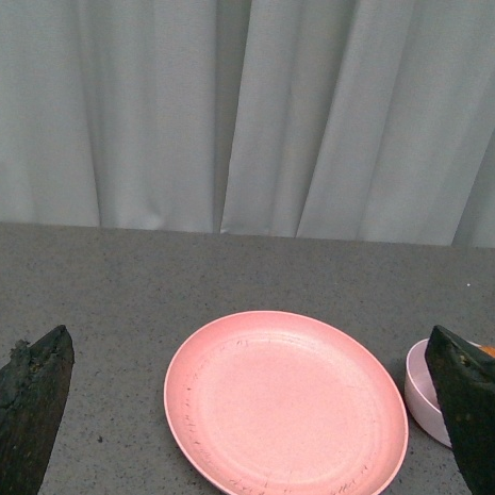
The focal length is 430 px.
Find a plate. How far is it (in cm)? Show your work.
Position in the image: (285, 412)
Opposite edges: (166, 410), (405, 410)
Apparent span = 405 − 166 = 239 px
Real span ≈ 22.2 cm
Distance = focal length × real span ÷ apparent span = 430 × 22.2 ÷ 239 = 39.9 cm
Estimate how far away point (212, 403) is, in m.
0.412
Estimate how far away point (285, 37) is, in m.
0.542
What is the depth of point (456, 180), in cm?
66.0
